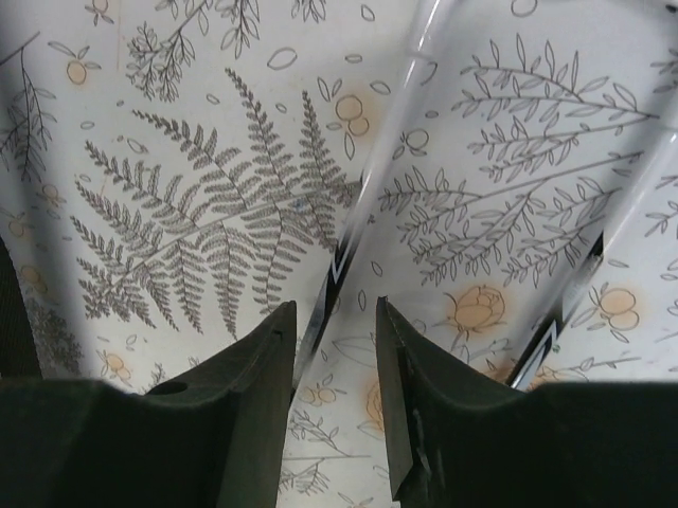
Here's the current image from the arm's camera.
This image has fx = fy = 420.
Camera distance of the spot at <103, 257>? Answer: The distance between the lens and the spot at <103, 257> is 18.9 cm.
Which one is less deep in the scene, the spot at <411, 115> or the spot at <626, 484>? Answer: Checking the spot at <411, 115> against the spot at <626, 484>, the one with less depth is the spot at <626, 484>.
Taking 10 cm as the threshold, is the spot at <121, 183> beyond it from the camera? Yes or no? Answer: Yes.
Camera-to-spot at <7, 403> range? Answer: The estimated depth of the spot at <7, 403> from the camera is 3.3 cm.
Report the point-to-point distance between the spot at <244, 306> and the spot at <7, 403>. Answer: The spot at <244, 306> and the spot at <7, 403> are 14.6 cm apart.
